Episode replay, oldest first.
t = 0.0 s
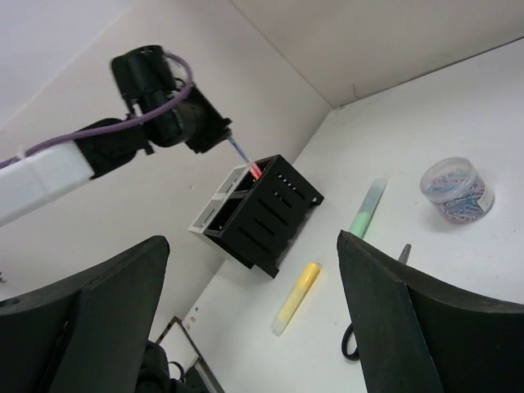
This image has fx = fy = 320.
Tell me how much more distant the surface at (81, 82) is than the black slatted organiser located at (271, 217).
13.2cm
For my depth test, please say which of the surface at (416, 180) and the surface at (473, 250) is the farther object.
the surface at (416, 180)
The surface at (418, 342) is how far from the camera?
7.1cm
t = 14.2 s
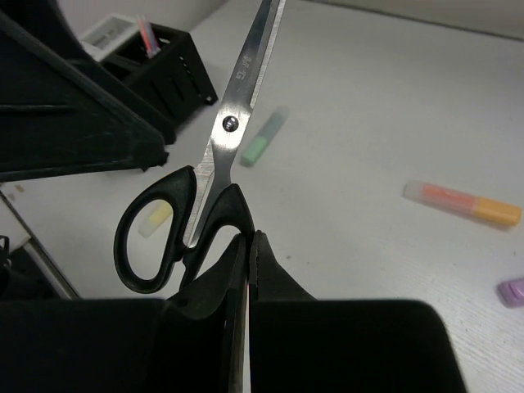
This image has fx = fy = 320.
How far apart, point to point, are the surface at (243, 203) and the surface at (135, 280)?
6.1cm
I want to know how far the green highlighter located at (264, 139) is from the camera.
48.8cm
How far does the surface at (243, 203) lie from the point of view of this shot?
14.3cm
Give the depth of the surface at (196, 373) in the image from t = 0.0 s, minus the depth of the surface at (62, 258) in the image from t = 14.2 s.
9.1cm
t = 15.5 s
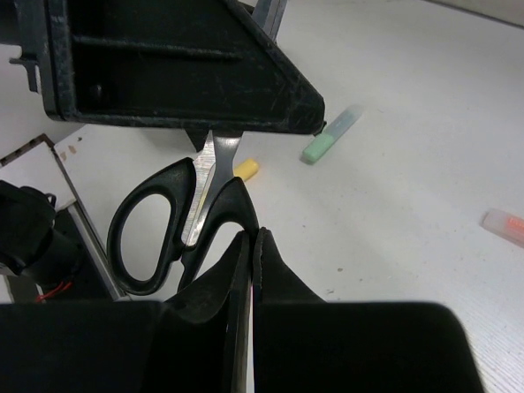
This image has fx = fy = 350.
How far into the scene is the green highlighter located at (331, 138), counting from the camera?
48.1cm
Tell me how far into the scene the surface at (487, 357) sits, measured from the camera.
30.7cm
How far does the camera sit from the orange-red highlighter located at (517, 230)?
35.0cm
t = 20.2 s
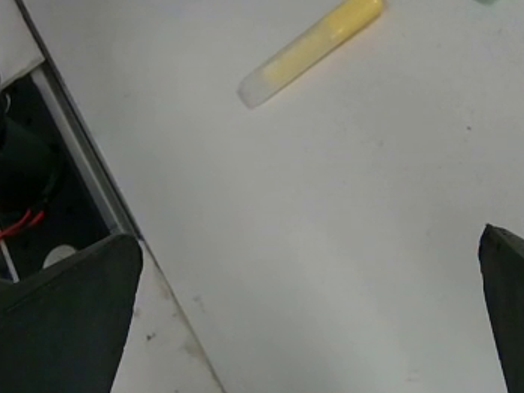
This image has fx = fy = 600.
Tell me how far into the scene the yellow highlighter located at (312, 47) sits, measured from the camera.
41.3cm
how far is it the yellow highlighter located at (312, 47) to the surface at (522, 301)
32.5cm
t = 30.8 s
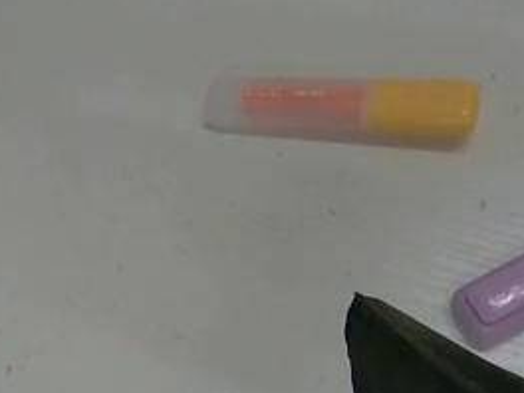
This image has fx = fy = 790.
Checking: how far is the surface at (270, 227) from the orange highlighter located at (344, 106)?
6.1cm
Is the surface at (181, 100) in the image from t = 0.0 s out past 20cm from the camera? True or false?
true
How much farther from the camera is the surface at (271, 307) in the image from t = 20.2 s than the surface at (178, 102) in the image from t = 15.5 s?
25.2cm
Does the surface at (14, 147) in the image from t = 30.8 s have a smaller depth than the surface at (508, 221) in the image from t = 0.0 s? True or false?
false
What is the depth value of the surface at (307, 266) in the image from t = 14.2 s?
38.1cm
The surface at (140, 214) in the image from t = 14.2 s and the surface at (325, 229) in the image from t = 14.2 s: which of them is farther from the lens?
the surface at (140, 214) in the image from t = 14.2 s
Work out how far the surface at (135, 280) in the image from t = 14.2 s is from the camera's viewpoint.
14.7cm
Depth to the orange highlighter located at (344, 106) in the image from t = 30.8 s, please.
34.6cm
